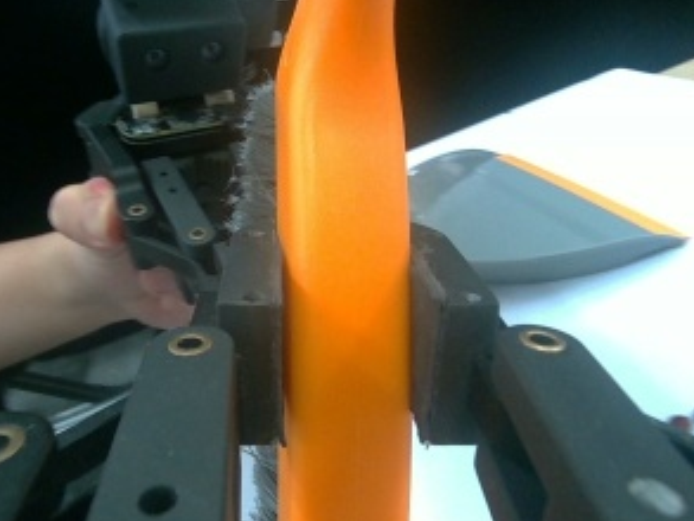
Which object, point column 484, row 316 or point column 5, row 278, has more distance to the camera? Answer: point column 5, row 278
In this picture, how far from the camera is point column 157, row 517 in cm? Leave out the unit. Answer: 4.4
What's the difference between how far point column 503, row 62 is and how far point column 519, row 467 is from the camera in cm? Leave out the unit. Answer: 102.0
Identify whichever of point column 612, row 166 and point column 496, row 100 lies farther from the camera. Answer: point column 496, row 100
